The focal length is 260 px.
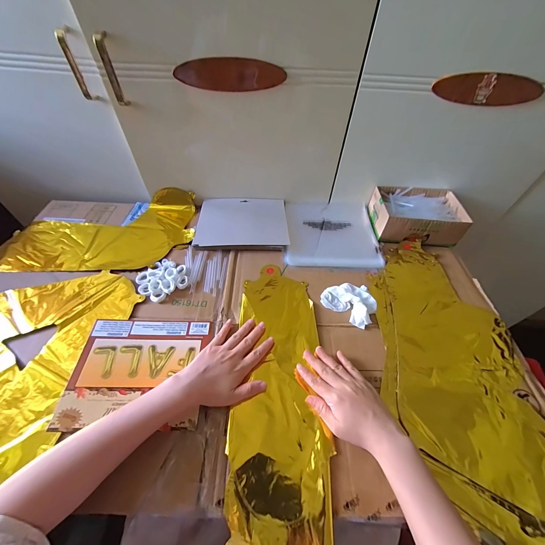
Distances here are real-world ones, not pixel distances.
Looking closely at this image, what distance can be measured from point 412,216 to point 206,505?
0.613 metres

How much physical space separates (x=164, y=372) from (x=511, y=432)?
1.666ft

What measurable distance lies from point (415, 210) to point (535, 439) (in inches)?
17.31

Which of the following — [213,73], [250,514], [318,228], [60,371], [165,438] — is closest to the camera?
[250,514]

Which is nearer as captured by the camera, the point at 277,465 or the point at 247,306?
the point at 277,465

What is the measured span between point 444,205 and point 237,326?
0.558 meters

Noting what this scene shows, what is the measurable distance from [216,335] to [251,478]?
197 mm

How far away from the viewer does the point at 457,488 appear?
32.3cm

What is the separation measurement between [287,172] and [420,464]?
630mm

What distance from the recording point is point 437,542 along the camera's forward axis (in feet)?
0.828

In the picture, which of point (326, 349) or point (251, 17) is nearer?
point (326, 349)

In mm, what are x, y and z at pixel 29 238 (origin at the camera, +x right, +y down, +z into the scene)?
(-549, -76, 578)

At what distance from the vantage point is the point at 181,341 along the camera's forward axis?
42.5 centimetres

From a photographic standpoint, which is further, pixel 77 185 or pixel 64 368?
pixel 77 185

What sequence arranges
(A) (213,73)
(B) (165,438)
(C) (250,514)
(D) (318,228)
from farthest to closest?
1. (D) (318,228)
2. (A) (213,73)
3. (B) (165,438)
4. (C) (250,514)

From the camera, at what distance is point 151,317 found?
45.1 cm

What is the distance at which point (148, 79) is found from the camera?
0.494 meters

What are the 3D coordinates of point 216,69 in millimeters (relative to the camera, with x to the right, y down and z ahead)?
(-100, -361, 454)

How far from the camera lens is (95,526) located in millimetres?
774

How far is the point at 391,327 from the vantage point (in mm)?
452

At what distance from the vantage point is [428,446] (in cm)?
34.6

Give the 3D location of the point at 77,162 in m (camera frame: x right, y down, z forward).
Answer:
(-0.800, -0.451, 1.049)

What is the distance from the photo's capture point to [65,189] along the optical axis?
1016 mm
